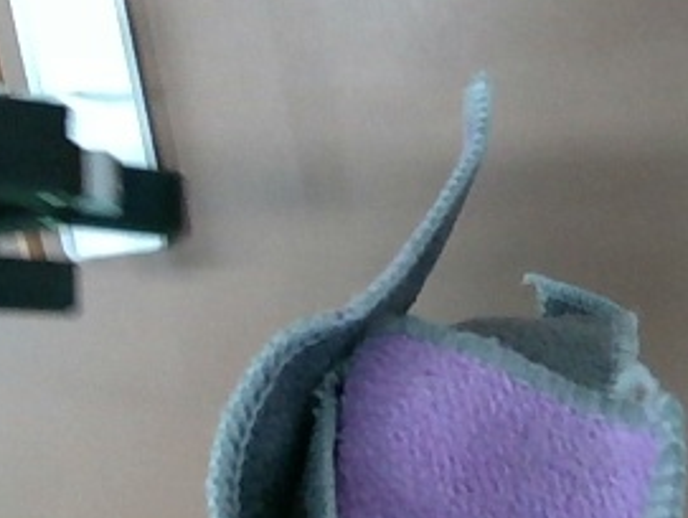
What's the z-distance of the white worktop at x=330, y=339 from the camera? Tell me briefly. I can't find the white worktop in this picture.
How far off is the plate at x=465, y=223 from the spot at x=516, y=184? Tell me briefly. There isn't a plate in this view.
Locate the towel with one point. x=496, y=498
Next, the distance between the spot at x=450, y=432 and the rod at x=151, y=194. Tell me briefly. I can't spot any rod.
Determine the distance from the spot at x=389, y=224 to the spot at x=674, y=455. Tell me briefly. Somewhere around 44.4 centimetres.
In this picture, how far from the camera is the spot at x=102, y=110? Tell me briefly. I'd estimate 67.0 centimetres.
